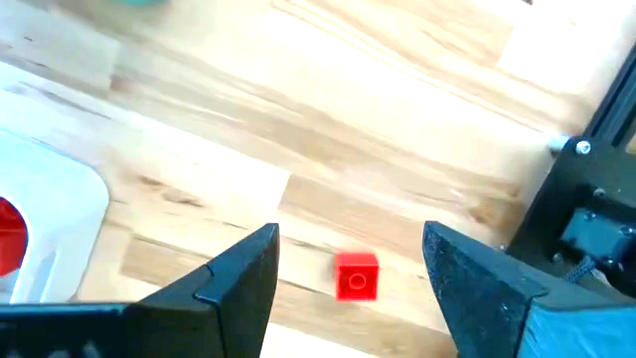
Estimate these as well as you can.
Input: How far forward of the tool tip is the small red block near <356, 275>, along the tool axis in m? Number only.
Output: 0.114
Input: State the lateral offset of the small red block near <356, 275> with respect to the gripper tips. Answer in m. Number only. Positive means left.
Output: -0.015
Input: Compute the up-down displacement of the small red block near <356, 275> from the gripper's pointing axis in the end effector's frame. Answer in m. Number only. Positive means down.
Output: 0.103
